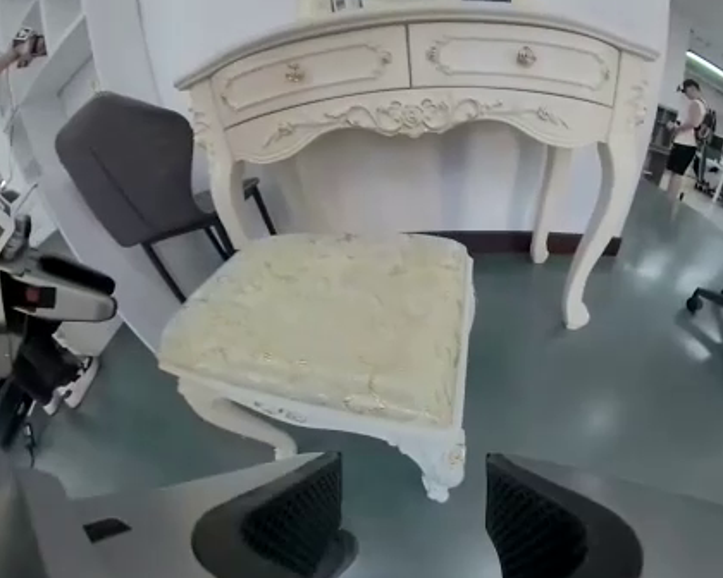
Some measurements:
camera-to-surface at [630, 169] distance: 0.359 metres
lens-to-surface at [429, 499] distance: 0.403 metres
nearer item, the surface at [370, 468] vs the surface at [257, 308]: the surface at [257, 308]
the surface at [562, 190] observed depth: 0.710 metres
